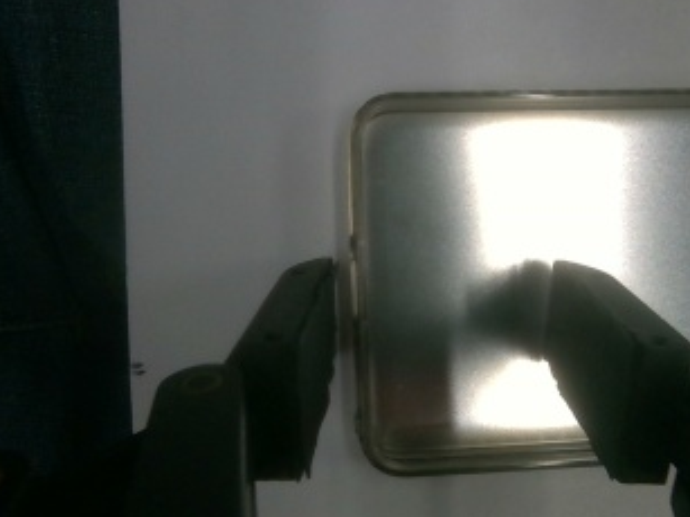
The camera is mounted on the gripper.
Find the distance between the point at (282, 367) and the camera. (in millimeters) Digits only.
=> 66
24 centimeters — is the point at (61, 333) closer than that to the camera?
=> Yes
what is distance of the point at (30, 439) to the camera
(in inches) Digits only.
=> 6.8
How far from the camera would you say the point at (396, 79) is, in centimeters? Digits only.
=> 10.7
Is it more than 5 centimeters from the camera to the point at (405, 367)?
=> Yes
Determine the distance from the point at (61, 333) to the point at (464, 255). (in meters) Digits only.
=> 0.147
